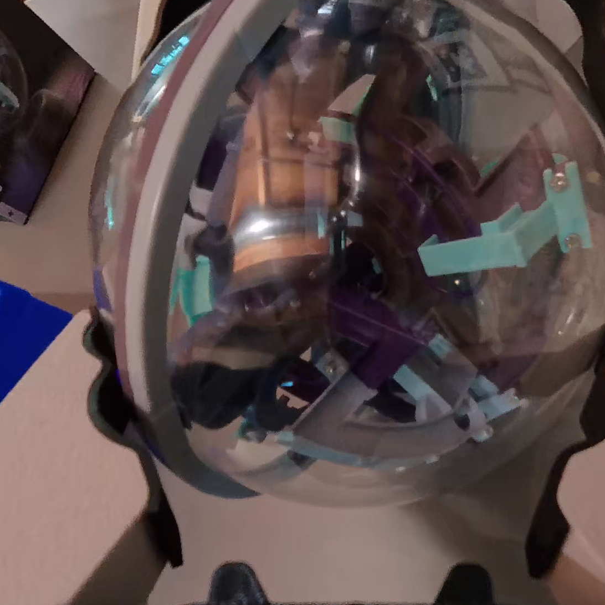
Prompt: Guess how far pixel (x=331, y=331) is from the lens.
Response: 8.8 centimeters

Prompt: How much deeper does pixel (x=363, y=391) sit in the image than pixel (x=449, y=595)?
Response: 3.7 centimeters

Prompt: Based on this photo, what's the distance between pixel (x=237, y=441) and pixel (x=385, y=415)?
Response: 3.3 centimeters

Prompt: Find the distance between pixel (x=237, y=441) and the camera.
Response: 9.7 centimeters

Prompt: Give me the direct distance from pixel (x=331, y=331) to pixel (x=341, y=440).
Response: 2.6 centimeters

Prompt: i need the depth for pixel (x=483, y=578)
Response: 5.5 centimeters

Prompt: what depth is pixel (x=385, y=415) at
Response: 9.4 centimeters

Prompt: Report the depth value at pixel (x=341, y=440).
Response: 9.6 centimeters

